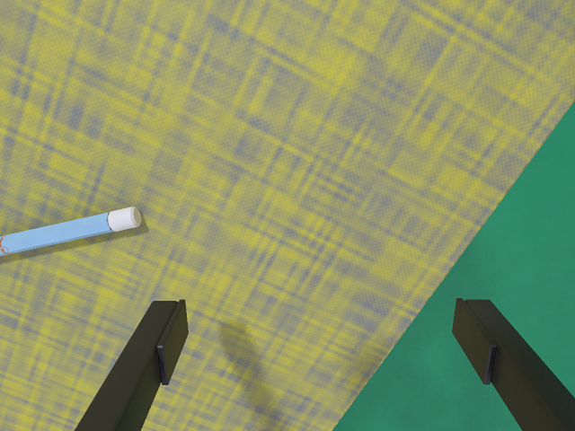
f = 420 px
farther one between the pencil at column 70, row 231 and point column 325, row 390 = point column 325, row 390
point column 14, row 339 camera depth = 22.5 cm
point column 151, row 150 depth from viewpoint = 18.8 cm
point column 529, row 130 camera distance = 18.2 cm
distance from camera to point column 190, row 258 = 20.6 cm
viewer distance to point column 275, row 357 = 22.6 cm
